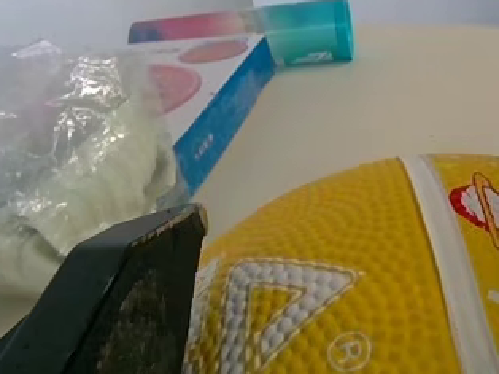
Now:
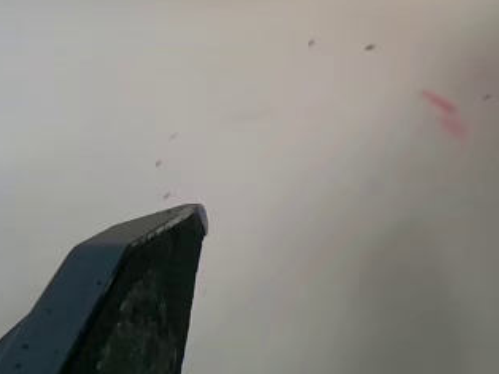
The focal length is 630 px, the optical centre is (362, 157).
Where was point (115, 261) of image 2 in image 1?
on the gripper
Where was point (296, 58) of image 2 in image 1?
out of view
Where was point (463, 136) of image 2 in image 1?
out of view
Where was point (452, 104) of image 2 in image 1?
out of view
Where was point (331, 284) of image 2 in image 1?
out of view
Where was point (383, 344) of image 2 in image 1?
out of view
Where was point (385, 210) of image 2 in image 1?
out of view
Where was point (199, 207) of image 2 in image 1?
on the gripper
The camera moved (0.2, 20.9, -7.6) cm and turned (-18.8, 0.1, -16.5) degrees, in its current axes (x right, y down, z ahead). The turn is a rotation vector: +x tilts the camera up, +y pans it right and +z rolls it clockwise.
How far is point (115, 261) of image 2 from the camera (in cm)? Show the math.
Match in image 1: it moves with the camera, so can't triangulate
Depth by eye: about 7.1 cm
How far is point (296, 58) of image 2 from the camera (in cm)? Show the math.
Match in image 1: out of view, so can't triangulate
Depth by eye: about 20.0 cm
